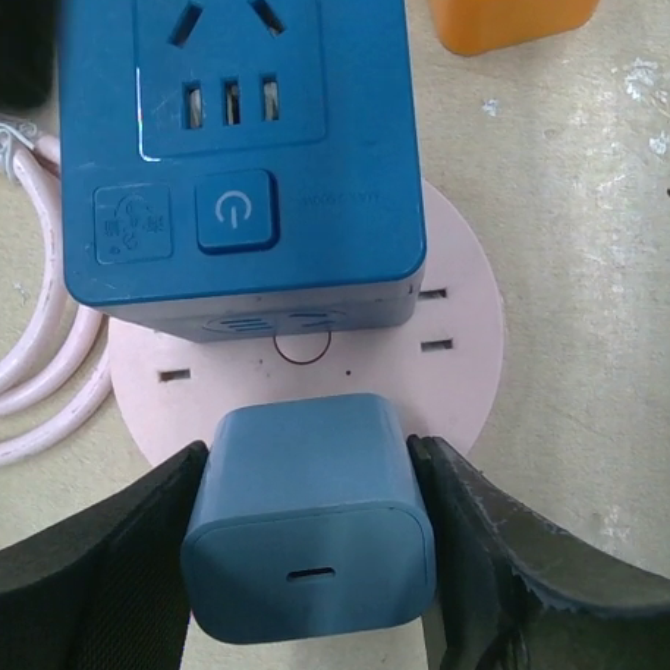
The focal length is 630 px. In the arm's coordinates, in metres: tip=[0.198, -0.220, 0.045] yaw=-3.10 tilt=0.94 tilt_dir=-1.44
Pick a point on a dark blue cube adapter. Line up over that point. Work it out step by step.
Dark blue cube adapter: pixel (245, 217)
Where the gripper would land: (319, 450)
Offset right in the picture ≈ -0.003 m
Offset up in the picture ≈ 0.039 m
Picture right, in the arm's axes = (cos(yaw), sin(yaw)) = (cos(-3.10), sin(-3.10)) = (-0.999, -0.042)
Picture up, in the arm's axes = (-sin(yaw), cos(yaw)) = (0.042, -0.999)
Move = offset right × picture right + offset up × picture up = -0.003 × (-0.999, -0.042) + 0.039 × (0.042, -0.999) = (0.005, -0.039) m
Target = tip + move = (0.198, -0.220) + (0.005, -0.039) = (0.203, -0.259) m
Length of the move = √(0.005² + (-0.039)²) = 0.039 m
Lined up already (within 0.02 m)? 0.039 ≥ 0.02, so no
